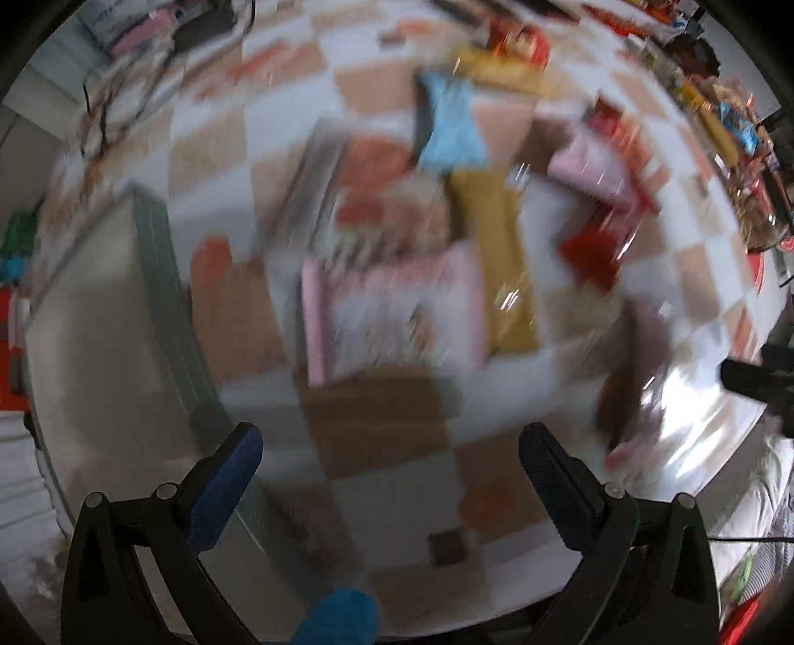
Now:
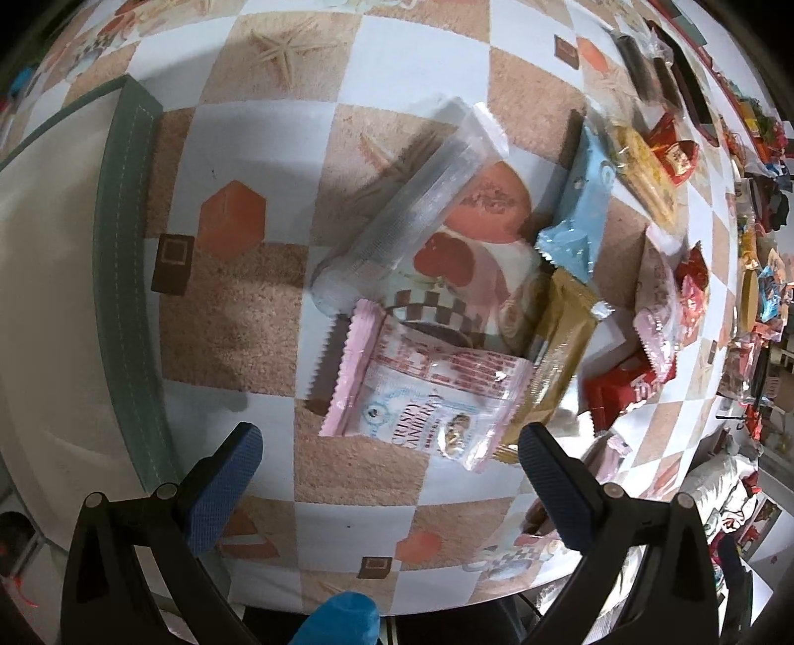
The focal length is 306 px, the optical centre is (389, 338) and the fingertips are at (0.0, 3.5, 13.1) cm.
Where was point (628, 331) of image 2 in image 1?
[568, 189]
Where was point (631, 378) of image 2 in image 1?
[598, 226]
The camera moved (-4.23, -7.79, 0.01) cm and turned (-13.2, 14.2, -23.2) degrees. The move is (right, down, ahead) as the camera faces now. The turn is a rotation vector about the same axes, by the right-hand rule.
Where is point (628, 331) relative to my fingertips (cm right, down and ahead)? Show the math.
In image 1: (568, 189)
Lens distortion: too large to triangulate
Depth ~ 16.2 cm
Right of the camera ~ 16.4 cm
Down from the camera ~ -0.5 cm
From the fingertips = (right, down, depth) - fingertips = (16.4, -0.5, 16.2) - (0.0, 3.5, 13.1) = (16.4, -4.0, 3.1) cm
If I closed now, would that point be between the fingertips? no
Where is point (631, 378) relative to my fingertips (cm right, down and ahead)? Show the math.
In image 1: (598, 226)
Lens distortion: too large to triangulate
Depth ~ 16.0 cm
Right of the camera ~ 16.7 cm
Down from the camera ~ 2.8 cm
From the fingertips = (right, down, depth) - fingertips = (16.7, 2.8, 16.0) - (0.0, 3.5, 13.1) = (16.7, -0.7, 2.9) cm
If I closed now, would that point be between the fingertips? no
